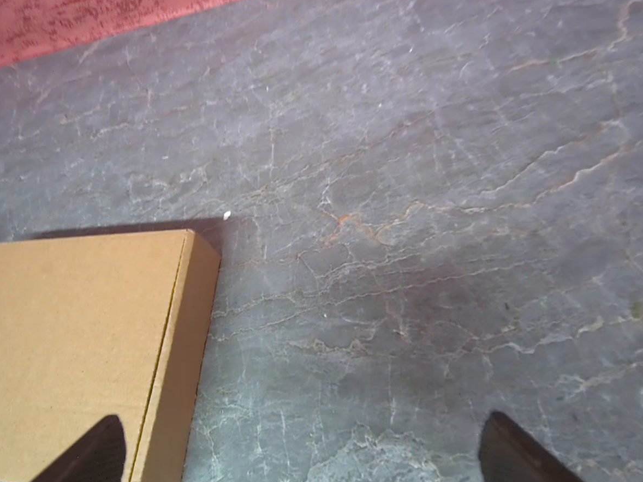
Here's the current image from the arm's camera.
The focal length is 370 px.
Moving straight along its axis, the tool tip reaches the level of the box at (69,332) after 12.0 cm.
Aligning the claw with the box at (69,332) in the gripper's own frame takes 14.2 cm left and 7.4 cm down.
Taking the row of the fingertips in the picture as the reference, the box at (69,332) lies above it.
